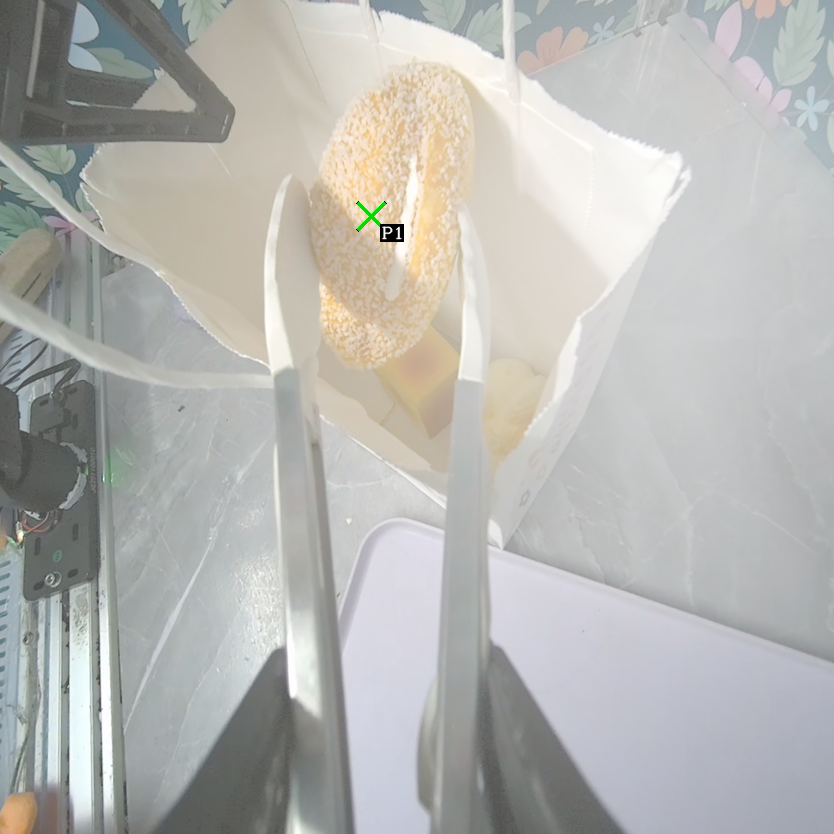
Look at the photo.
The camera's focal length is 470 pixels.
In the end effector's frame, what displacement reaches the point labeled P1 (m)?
0.002 left, then 0.069 up, then 0.104 forward
